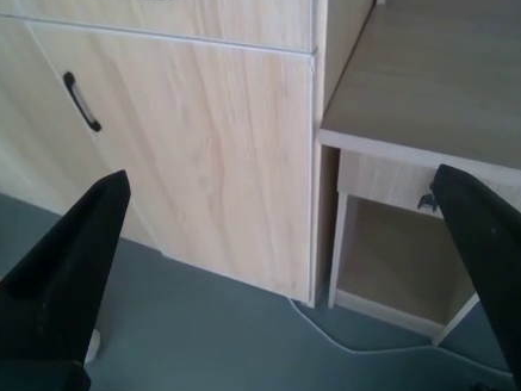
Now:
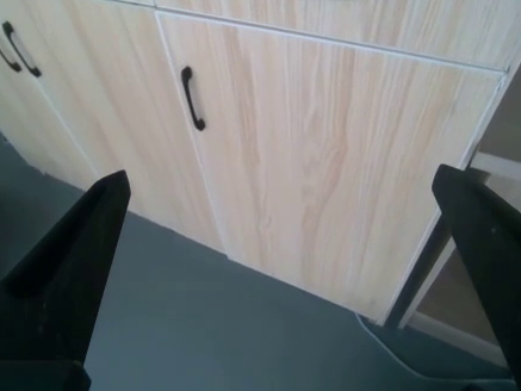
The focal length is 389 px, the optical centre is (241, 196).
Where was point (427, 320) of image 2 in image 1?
[350, 297]
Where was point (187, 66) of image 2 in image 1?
[67, 71]
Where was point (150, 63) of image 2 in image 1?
[39, 71]
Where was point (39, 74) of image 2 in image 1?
out of view
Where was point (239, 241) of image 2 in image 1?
[167, 237]
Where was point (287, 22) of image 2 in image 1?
[132, 23]
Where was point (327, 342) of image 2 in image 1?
[263, 328]
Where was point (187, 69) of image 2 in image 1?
[68, 75]
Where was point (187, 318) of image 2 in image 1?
[129, 318]
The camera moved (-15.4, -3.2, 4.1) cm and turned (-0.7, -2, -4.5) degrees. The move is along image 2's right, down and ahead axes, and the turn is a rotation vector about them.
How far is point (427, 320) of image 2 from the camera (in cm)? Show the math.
Same point in image 1: (350, 297)
Lens distortion: small
Without the rotation = (350, 297) rotated by (0.7, 2, 4.5) degrees = (356, 302)
Disparity in x = 356 − 427 = -71 px
Pixels from centre = 356 − 241 = 115 px
Depth = (focal length × move right − pixels from centre × move ahead) / disparity = (389 × (-15.4) − 115 × 4.1) / (-71) = (-5990.6 − 471.5) / (-71) = -6462.1 / (-71) = 91.0 cm
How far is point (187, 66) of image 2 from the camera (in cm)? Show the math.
Same point in image 1: (67, 71)
Lens distortion: small
Without the rotation = (67, 71) rotated by (0.7, 2, 4.5) degrees = (93, 55)
Disparity in x = 93 − 187 = -94 px
Pixels from centre = 93 − 241 = -148 px
Depth = (focal length × move right − pixels from centre × move ahead) / disparity = (389 × (-15.4) − (-148) × 4.1) / (-94) = (-5990.6 − (-606.8)) / (-94) = -5383.8 / (-94) = 57.3 cm
